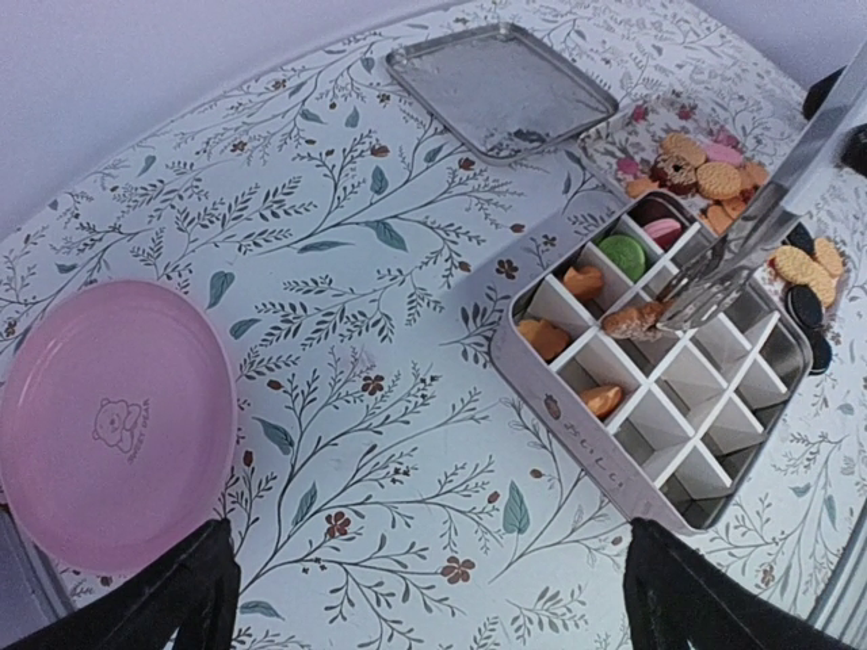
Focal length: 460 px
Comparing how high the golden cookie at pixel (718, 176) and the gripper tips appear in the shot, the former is higher.
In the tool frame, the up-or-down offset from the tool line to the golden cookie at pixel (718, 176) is 5.1 centimeters up.
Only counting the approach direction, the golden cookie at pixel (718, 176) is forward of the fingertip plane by 33.8 centimeters.
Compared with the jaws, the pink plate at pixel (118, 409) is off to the left.
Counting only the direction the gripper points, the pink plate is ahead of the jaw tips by 14.6 centimeters.
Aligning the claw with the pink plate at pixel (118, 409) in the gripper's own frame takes 21.2 centimeters left and 8.1 centimeters down.
